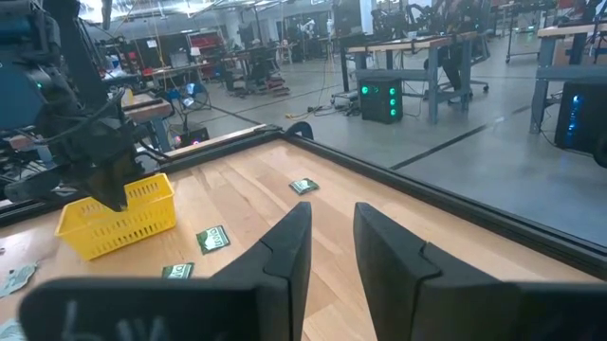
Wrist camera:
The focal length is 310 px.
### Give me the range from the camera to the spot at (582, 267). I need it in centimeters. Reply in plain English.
It's roughly 28.5 cm from the lens.

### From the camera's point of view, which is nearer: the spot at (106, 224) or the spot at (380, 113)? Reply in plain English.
The spot at (106, 224), I think.

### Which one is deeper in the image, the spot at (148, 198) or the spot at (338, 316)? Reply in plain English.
The more distant is the spot at (148, 198).

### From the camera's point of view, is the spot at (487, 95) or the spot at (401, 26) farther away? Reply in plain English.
It would be the spot at (487, 95).

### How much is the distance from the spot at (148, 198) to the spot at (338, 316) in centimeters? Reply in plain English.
Looks like 38.0 cm.

